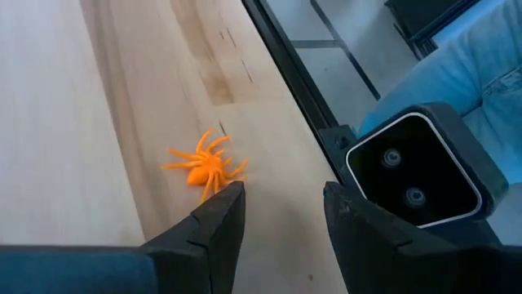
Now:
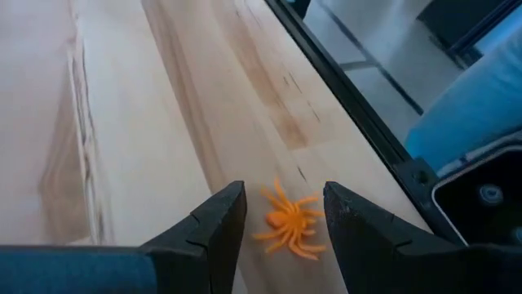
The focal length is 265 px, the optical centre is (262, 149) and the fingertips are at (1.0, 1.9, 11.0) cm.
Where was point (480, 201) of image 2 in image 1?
[383, 163]
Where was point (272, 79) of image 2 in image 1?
[206, 31]
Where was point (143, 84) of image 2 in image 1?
[51, 16]
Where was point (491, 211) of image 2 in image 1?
[391, 173]
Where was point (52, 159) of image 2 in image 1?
out of view
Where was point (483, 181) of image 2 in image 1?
[388, 146]
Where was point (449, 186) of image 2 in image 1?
[359, 150]
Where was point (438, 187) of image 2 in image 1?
[351, 151]
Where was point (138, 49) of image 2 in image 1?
out of view
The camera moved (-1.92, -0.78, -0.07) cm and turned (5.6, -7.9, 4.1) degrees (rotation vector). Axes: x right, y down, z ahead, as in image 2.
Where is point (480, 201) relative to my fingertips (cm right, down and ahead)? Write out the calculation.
Match in image 1: (383, 163)
Lens distortion: small
Without the rotation = (383, 163) rotated by (-5.6, 7.9, -4.1) degrees = (434, 180)
Shift in x = 434 - 480 = -46 px
Pixels from centre = 434 - 262 = 172 px
Depth = (focal length * move right - pixels from centre * move ahead) / shift = (265 * (-1.92) - 172 * (-0.07)) / (-46) = (-508.8 - (-12.04)) / (-46) = -496.76 / (-46) = 10.8 cm
Right of the camera = (x - centre x) * depth / focal length = (480 - 262) * 10.8 / 265 = 8.9 cm
Down from the camera = (y - centre y) * depth / focal length = (201 - 149) * 10.8 / 265 = 2.1 cm
Offset = (right, down, depth) - fingertips = (8.9, 2.1, 10.8) - (1.0, 1.9, 11.0) = (7.9, 0.2, -0.2) cm
If I closed now, would that point be between the fingertips? no
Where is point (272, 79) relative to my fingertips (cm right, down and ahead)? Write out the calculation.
Match in image 1: (206, 31)
Lens distortion: small
Without the rotation = (206, 31) rotated by (-5.6, 7.9, -4.1) degrees = (238, 66)
Shift in x = 238 - 272 = -34 px
Pixels from centre = 238 - 262 = -24 px
Depth = (focal length * move right - pixels from centre * move ahead) / shift = (265 * (-1.92) - (-24) * (-0.07)) / (-34) = (-508.8 - 1.68) / (-34) = -510.48 / (-34) = 15.0 cm
Right of the camera = (x - centre x) * depth / focal length = (272 - 262) * 15.0 / 265 = 0.6 cm
Down from the camera = (y - centre y) * depth / focal length = (79 - 149) * 15.0 / 265 = -4.0 cm
Offset = (right, down, depth) - fingertips = (0.6, -4.0, 15.0) - (1.0, 1.9, 11.0) = (-0.4, -5.9, 4.0) cm
If I closed now, would that point be between the fingertips? no
